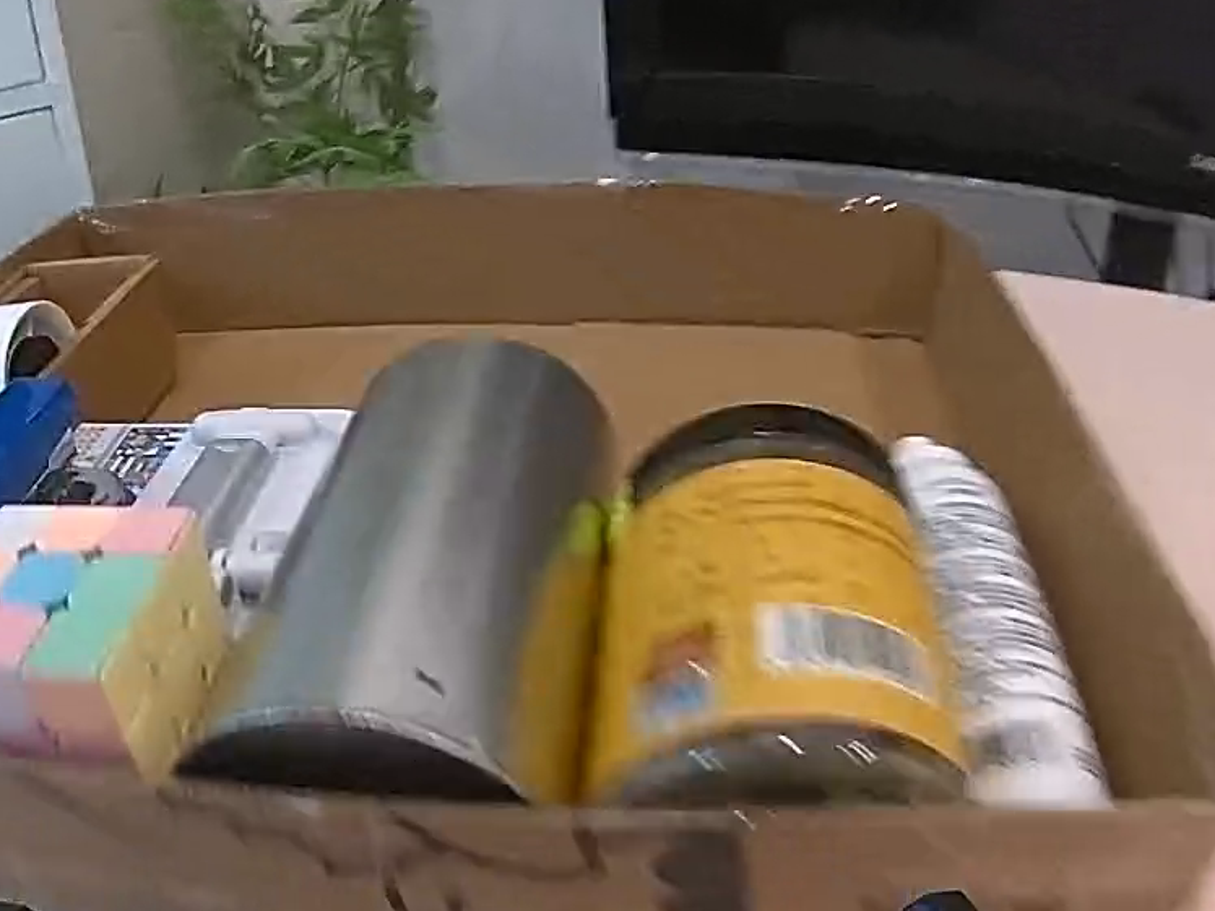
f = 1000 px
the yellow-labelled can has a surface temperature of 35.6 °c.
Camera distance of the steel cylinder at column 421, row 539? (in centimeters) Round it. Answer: approx. 23 cm
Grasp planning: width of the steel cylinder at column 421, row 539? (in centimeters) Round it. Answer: approx. 8 cm
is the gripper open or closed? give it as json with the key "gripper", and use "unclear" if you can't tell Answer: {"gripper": "unclear"}
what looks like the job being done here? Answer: packing or sorting items in a box
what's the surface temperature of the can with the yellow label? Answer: it's 35.6 °c.
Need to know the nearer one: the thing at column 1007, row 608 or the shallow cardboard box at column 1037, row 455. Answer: the thing at column 1007, row 608
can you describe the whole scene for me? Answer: an open cardboard box holds a pastel puzzle cube, a shiny metal cylinder, a yellow-labelled can lying on its side and a white ribbed object, along with a few other things on the left. behind it there's a dark screen and some green leaves, and a pale pinkish surface is off to the right.
